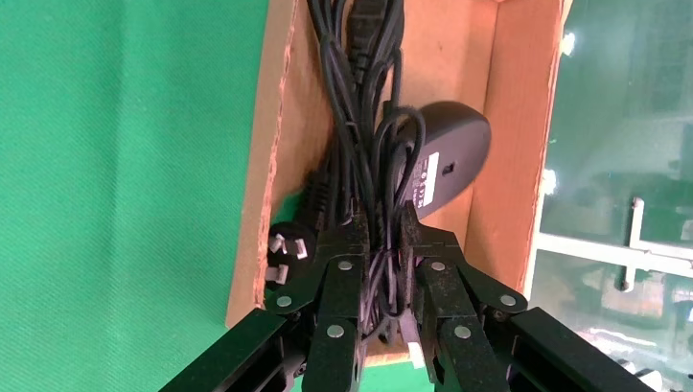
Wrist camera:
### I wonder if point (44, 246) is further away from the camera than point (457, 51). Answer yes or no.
No.

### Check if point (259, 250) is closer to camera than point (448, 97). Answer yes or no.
Yes.

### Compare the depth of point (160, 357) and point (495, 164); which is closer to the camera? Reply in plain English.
Point (160, 357) is closest.

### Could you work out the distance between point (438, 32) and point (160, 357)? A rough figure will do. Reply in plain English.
About 246 mm apart.

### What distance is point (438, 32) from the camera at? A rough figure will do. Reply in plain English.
Around 272 mm.

